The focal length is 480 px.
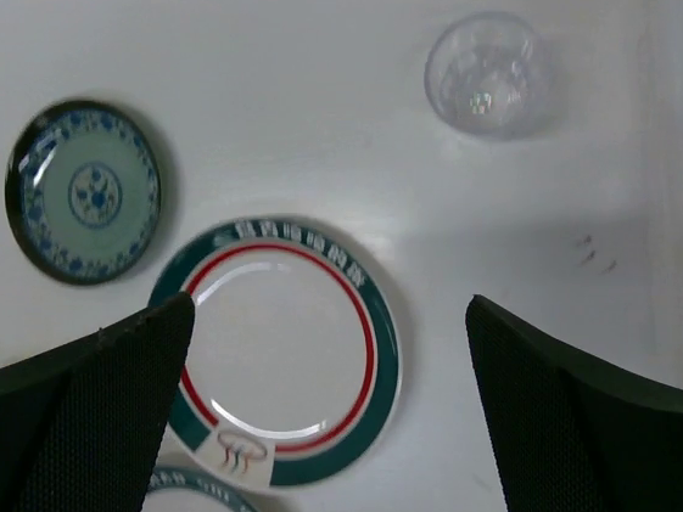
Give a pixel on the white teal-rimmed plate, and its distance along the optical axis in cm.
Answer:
[278,350], 35.6 cm

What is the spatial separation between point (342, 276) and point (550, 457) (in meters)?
0.245

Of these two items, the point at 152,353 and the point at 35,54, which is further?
the point at 35,54

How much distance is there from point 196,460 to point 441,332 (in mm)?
207

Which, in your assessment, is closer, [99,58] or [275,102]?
[275,102]

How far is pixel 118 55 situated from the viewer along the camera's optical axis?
0.378 metres

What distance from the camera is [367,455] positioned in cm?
33.2

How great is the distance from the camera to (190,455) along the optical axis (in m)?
0.363

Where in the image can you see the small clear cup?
(491, 73)

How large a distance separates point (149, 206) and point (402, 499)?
29.2cm

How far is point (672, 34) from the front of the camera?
279 mm

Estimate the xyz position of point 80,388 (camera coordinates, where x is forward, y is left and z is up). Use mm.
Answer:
(91, 49, -25)

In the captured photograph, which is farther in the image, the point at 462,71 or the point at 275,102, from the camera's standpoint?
the point at 275,102

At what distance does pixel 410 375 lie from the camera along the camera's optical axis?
0.337 m

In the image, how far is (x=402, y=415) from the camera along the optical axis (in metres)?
0.340

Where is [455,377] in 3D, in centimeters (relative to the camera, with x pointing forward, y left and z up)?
(32.9, -7.9, -8.4)

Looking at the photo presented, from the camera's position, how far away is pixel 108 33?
0.379m

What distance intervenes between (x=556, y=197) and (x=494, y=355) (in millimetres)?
214

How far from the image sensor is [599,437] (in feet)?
0.239
